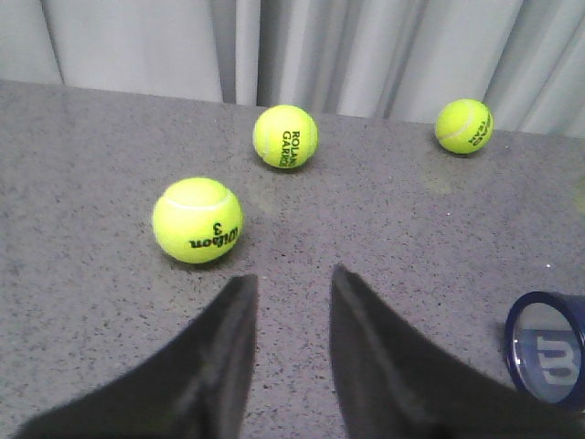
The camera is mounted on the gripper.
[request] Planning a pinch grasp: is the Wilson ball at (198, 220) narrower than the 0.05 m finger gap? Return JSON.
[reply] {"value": false}
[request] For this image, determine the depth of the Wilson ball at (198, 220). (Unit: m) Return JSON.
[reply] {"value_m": 0.327}
